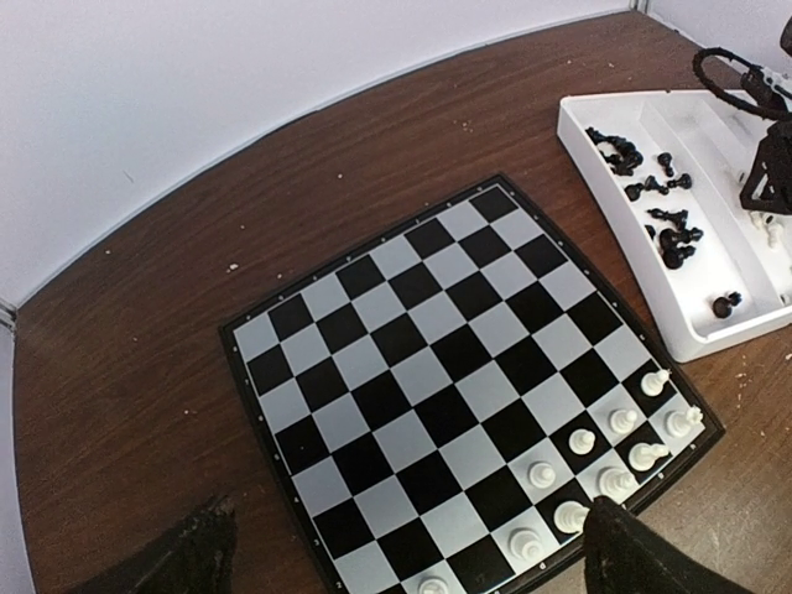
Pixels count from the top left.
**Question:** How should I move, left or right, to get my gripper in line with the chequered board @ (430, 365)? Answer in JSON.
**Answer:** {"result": "right"}

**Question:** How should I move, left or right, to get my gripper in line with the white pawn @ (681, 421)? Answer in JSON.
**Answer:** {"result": "right"}

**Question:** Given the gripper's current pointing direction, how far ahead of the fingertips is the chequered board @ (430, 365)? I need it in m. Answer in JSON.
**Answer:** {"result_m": 0.178}

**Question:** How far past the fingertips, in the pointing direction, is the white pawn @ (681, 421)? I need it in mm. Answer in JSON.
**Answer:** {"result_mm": 115}

